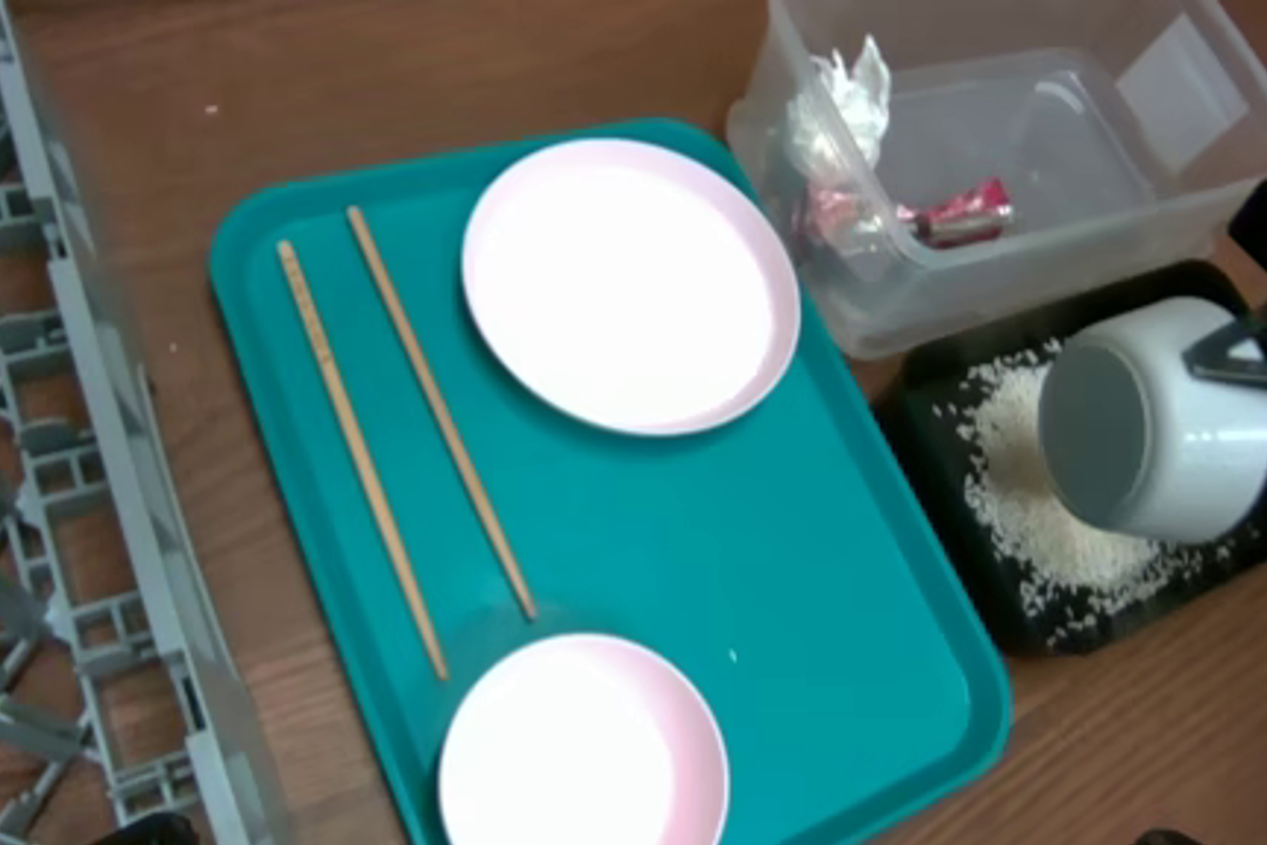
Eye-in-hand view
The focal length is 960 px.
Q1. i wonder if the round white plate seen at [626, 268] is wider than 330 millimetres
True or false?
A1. false

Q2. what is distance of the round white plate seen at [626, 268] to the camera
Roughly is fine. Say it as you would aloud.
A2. five hundred thirty-one millimetres

